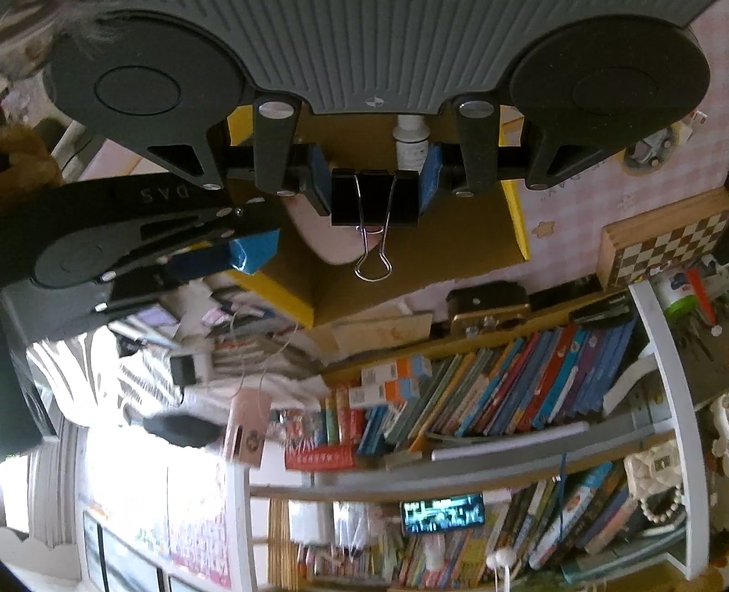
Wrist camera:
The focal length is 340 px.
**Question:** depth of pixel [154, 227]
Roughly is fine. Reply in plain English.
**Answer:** About 107 mm from the camera.

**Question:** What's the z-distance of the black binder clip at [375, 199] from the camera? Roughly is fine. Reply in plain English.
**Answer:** The black binder clip at [375, 199] sits about 137 mm away.

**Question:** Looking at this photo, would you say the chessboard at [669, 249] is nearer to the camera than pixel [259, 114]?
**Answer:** nope

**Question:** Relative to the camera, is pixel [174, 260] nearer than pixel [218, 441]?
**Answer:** yep

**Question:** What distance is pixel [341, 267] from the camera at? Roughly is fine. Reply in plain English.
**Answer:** Approximately 375 mm.

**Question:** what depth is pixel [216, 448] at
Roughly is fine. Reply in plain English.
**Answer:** The camera is 1170 mm from pixel [216, 448].

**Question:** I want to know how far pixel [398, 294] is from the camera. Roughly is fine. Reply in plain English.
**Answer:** 329 mm.

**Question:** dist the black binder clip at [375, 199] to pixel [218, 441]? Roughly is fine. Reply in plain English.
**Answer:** The distance is about 1385 mm.

